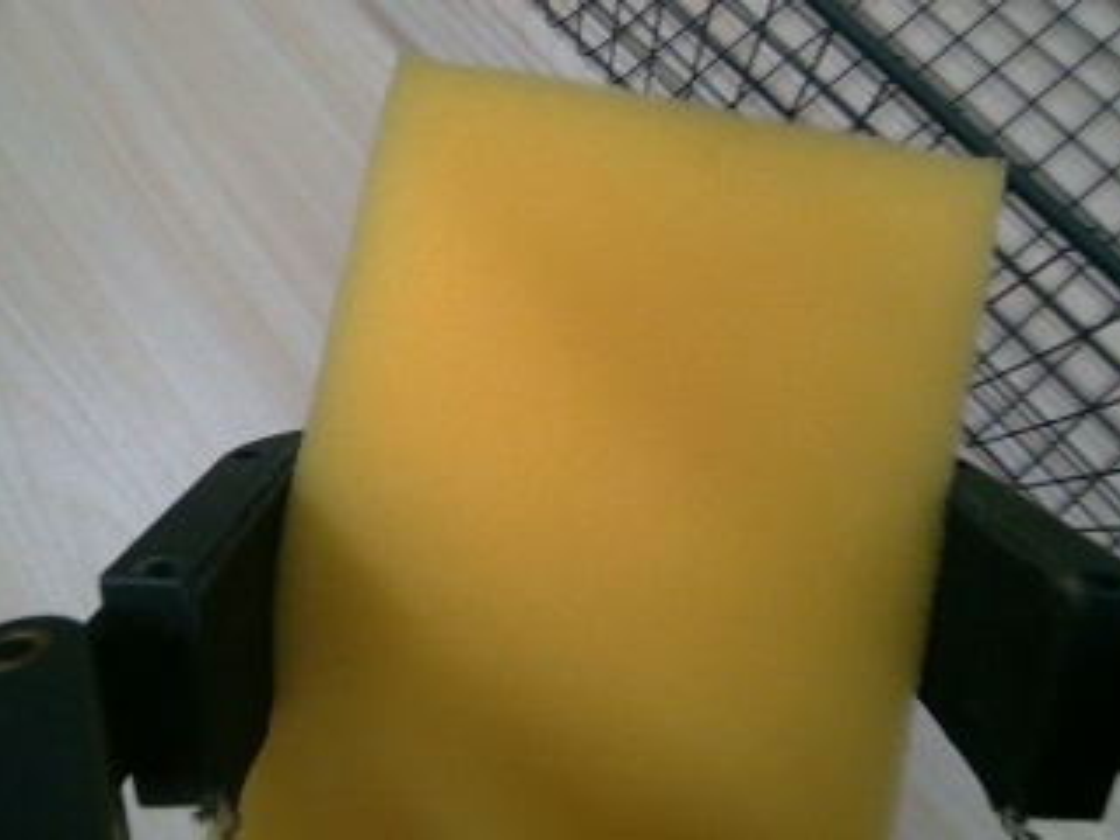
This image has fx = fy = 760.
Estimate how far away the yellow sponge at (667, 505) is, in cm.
8.1
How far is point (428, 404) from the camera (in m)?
0.079
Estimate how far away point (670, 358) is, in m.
0.078
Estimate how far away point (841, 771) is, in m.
0.077
